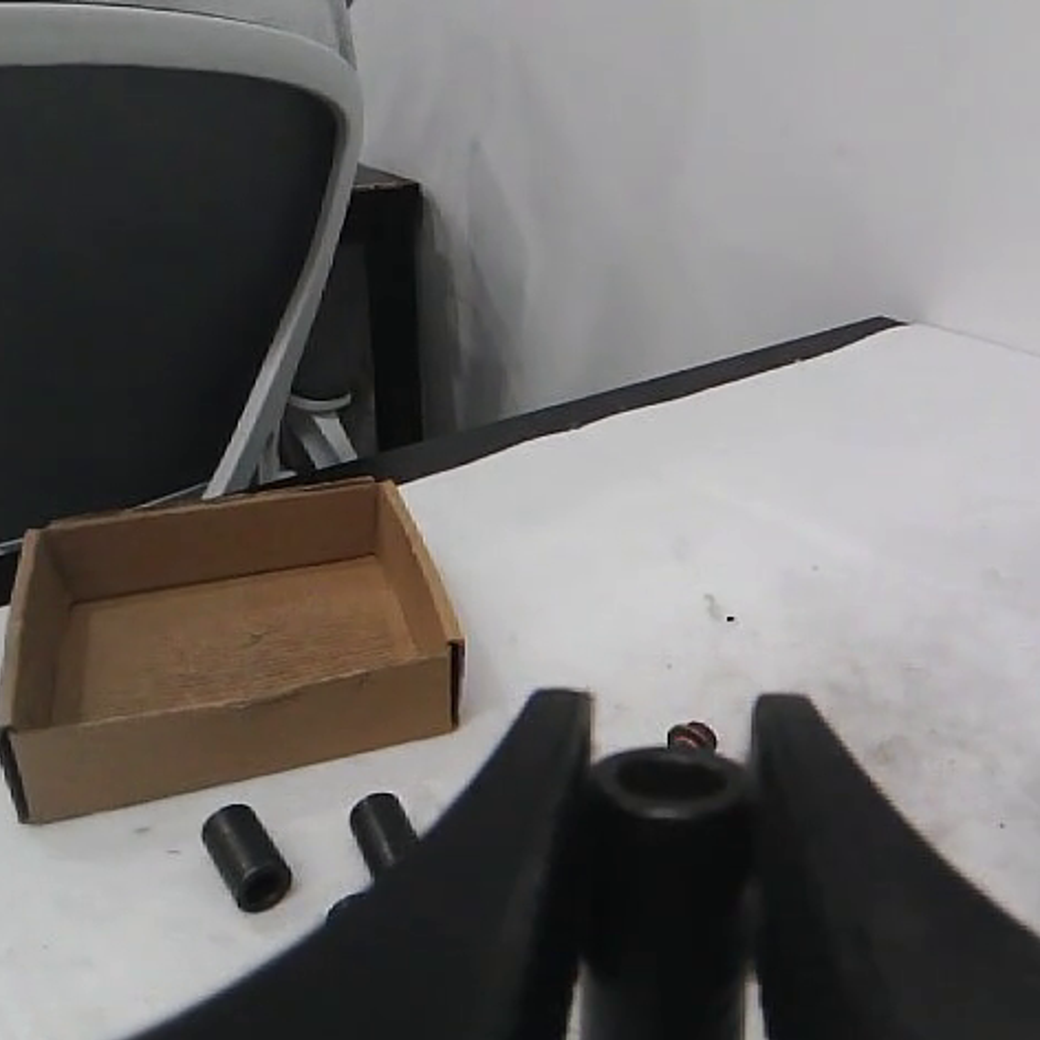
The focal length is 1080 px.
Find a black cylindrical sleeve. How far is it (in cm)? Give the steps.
Location: (668, 884)
Opposite edges: (586, 901), (747, 903)
Apparent span = sqrt((747 - 586)^2 + (903 - 901)^2) = 161 px
Actual span: about 1.5 cm
Depth = focal length * actual span / apparent span = 1080 * 1.5 / 161 = 10.1 cm
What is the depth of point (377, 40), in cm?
152.1
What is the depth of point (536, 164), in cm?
132.3
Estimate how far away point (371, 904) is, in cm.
7.5
